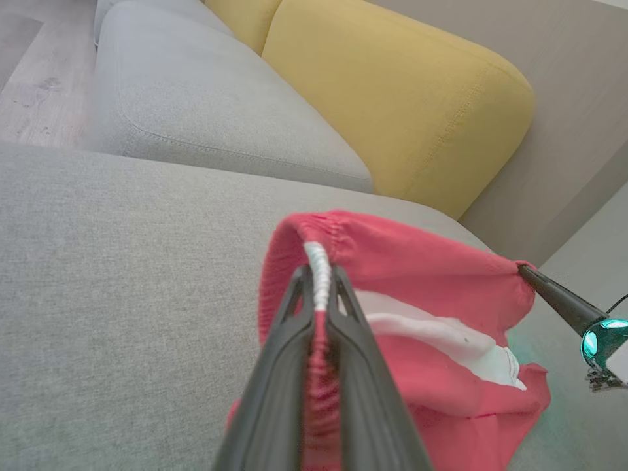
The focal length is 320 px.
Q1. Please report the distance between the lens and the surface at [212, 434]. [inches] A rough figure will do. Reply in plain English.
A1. Approximately 6 inches.

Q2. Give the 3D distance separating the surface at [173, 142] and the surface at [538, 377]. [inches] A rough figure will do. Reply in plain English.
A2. They're about 22 inches apart.

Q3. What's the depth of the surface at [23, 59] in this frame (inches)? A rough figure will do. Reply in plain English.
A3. It's roughly 48 inches from the lens.

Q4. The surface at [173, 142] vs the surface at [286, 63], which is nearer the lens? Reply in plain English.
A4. the surface at [173, 142]

